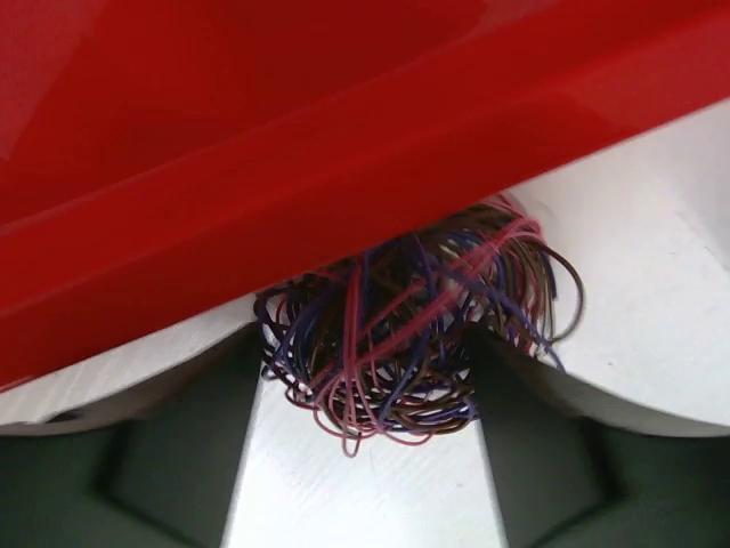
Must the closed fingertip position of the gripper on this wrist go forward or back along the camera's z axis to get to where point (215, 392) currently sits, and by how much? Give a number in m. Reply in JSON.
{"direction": "back", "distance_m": 0.040}

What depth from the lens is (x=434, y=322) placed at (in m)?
0.139

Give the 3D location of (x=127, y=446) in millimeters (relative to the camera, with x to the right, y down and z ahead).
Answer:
(-38, 26, 71)

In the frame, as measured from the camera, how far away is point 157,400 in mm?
84

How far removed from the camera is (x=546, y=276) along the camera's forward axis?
151 mm

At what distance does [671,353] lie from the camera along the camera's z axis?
0.181 metres

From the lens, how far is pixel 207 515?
104mm

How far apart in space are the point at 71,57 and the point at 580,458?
150 millimetres

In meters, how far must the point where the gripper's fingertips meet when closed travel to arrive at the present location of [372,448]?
0.059

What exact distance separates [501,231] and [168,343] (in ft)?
0.383

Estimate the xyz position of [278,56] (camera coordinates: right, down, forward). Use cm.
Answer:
(-2.4, -6.1, 12.2)

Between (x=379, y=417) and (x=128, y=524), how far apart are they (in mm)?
84

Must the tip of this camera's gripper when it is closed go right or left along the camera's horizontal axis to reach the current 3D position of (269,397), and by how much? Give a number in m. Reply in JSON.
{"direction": "left", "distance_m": 0.035}

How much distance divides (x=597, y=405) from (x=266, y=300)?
103mm

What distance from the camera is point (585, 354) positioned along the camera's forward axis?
0.176 meters

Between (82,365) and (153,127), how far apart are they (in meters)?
0.087

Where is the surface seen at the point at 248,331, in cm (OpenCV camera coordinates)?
(-3.7, 1.6, 14.0)

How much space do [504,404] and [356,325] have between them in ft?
0.149

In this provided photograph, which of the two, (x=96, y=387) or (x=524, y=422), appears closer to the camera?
(x=524, y=422)

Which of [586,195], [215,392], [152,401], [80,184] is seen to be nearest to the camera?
[152,401]

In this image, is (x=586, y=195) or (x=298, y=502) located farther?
(x=298, y=502)

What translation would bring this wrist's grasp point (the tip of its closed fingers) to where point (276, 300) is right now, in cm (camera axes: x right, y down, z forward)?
(-2.8, -1.1, -0.1)

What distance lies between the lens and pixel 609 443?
6.5 centimetres

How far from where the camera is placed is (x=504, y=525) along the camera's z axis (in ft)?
0.380

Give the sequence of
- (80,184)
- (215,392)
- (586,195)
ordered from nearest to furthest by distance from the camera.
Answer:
(215,392) → (80,184) → (586,195)

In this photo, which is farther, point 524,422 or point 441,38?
point 441,38

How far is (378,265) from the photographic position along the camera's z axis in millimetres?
133
